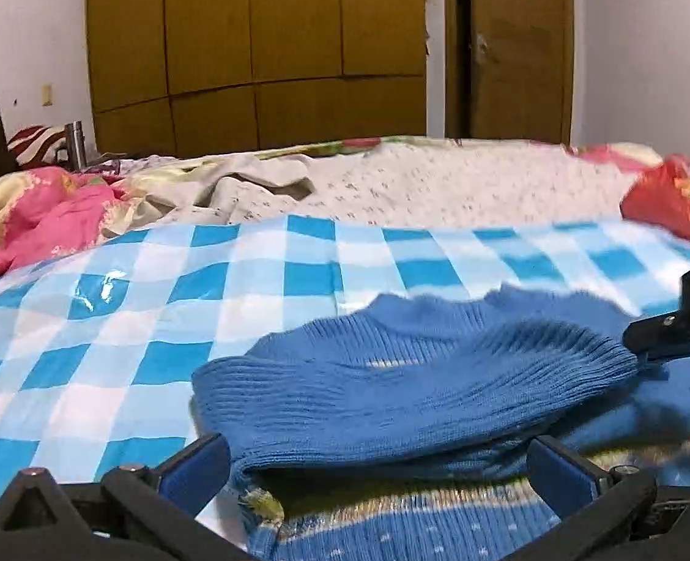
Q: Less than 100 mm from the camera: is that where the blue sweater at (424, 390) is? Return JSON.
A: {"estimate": false}
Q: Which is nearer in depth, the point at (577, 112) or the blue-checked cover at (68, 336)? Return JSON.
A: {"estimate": "blue-checked cover at (68, 336)"}
